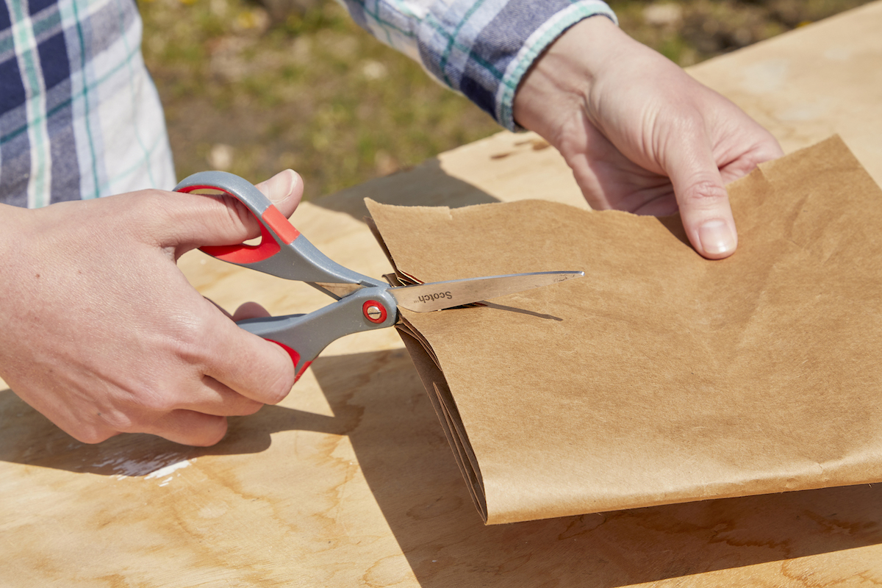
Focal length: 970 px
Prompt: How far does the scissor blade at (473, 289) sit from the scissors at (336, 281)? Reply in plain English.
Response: Straight line: 66 mm.

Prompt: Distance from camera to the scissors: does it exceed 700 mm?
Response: Nope.

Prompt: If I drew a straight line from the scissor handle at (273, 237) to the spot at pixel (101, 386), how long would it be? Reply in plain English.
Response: Best guess: 101 mm.

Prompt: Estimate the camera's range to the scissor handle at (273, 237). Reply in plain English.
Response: The depth is 442 mm.

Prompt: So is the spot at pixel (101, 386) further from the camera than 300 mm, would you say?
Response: Yep.

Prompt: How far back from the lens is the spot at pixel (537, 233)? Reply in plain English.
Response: Maybe 484 mm.

